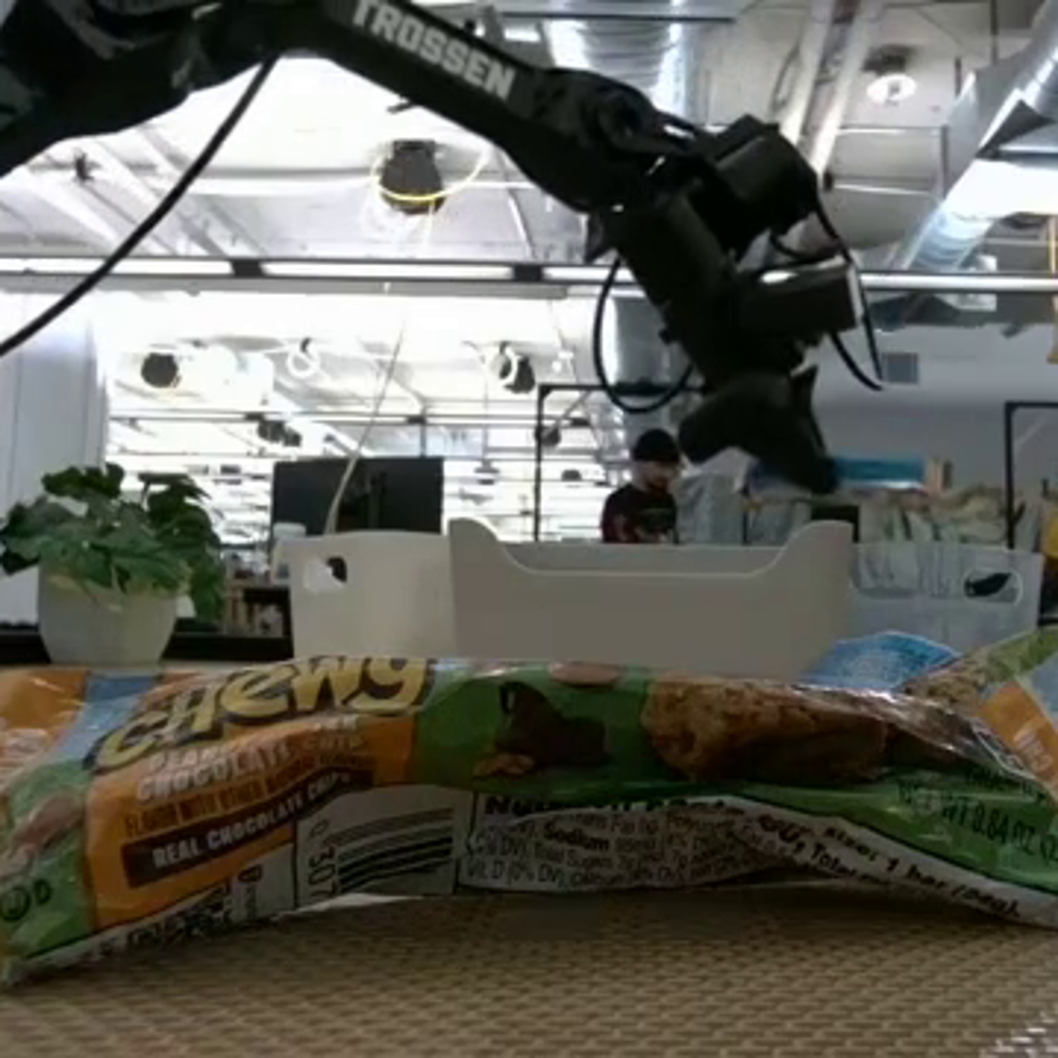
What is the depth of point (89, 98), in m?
0.46
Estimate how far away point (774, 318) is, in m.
0.56
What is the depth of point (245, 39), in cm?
52.2
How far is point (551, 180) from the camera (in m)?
0.58
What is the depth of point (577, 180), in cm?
56.8
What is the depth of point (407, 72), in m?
0.52
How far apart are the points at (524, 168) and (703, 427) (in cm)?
19.7
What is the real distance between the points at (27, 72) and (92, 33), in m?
0.03
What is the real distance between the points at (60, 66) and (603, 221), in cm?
27.4
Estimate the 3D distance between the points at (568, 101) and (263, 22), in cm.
16.6
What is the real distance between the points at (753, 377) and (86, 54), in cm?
35.5
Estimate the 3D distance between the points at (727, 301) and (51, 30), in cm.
35.7
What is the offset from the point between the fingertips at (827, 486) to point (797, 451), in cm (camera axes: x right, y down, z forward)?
-2.3, -2.1, -2.2
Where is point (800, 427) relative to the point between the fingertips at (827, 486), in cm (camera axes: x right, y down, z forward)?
-2.3, -3.5, -3.4
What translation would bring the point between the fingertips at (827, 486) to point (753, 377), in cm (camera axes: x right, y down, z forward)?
-5.8, -5.6, -9.3
